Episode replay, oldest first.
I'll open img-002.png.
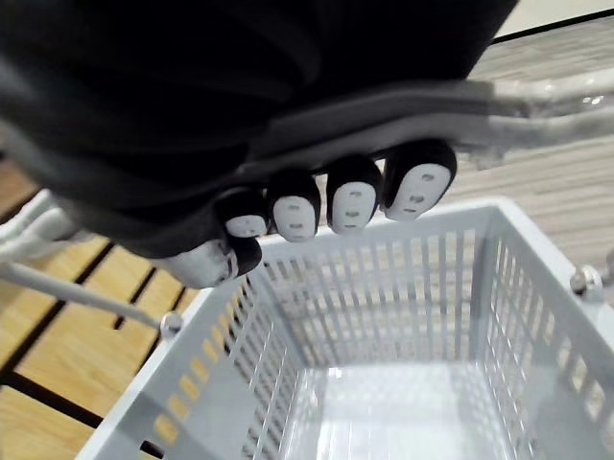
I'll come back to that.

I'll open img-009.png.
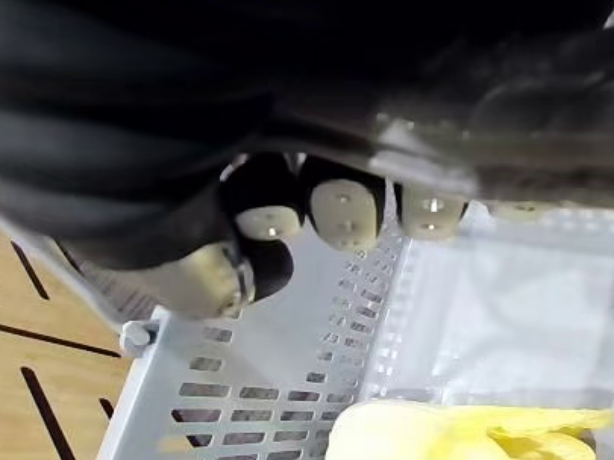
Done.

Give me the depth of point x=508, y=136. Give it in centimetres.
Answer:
5.9 centimetres
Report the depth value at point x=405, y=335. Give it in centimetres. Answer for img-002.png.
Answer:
33.6 centimetres
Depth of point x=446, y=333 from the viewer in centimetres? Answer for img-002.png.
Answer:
32.2 centimetres
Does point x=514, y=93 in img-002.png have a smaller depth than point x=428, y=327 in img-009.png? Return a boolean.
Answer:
true
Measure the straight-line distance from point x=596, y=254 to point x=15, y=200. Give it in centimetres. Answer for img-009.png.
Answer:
35.4 centimetres
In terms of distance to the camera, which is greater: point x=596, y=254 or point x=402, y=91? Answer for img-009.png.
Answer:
point x=596, y=254
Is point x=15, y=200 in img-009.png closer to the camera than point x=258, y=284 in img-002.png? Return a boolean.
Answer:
true
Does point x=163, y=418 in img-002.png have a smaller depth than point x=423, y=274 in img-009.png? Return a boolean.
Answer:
true
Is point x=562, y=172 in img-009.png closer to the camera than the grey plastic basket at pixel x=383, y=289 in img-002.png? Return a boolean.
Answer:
true
